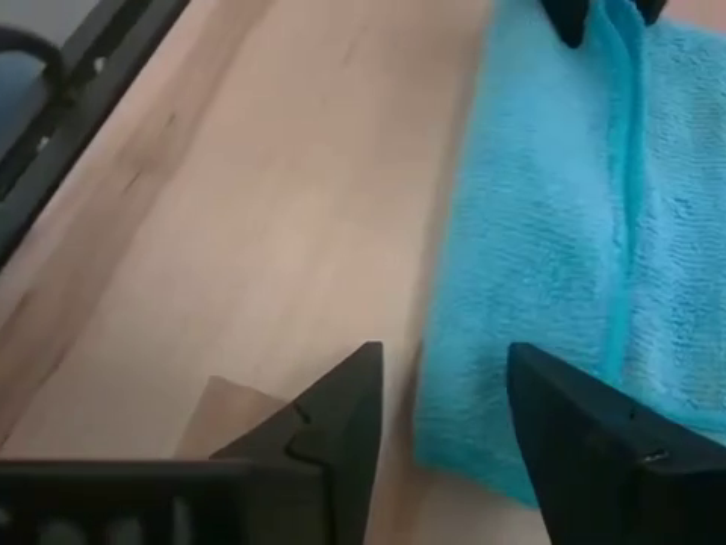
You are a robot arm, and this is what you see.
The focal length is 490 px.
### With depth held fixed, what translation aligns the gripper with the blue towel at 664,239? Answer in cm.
right by 6.8, up by 1.4

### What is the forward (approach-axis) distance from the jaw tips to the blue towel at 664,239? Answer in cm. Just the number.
4.4

